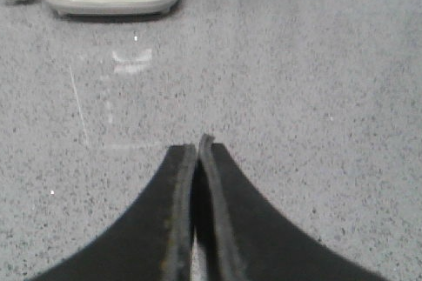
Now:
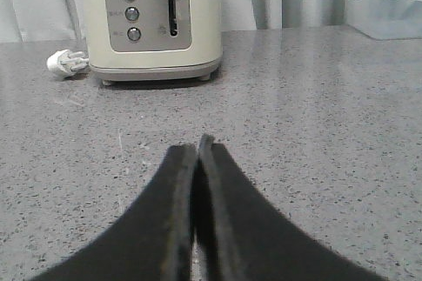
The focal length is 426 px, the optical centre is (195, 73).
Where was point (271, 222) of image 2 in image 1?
on the gripper
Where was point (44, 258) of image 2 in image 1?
[12, 234]
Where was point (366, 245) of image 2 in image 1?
[296, 219]
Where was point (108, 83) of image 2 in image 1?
[63, 14]
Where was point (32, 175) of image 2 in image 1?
out of view
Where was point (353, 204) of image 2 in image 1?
[291, 174]
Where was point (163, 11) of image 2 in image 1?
out of view
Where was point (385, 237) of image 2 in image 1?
[313, 211]
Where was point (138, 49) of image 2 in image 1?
out of view
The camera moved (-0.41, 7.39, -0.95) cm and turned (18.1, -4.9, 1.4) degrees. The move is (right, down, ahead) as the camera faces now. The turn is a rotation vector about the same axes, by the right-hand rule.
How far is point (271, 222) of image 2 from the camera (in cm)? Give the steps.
Match in image 1: it moves with the camera, so can't triangulate
Depth ~ 7.6 cm
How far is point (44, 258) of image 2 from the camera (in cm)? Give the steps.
Match in image 1: (12, 234)
Lens distortion: small
Without the rotation = (12, 234) rotated by (-18.1, 4.9, -1.4) degrees = (29, 411)
Parallax in y = 411 - 258 = 153 px
Pixels from centre = 411 - 73 = 338 px
Depth = (focal length * move down - pixels from centre * move ahead) / parallax = (426 * 7.39 - 338 * (-0.95)) / 153 = (3148.14 - (-321.1)) / 153 = 3469.24 / 153 = 22.7 cm
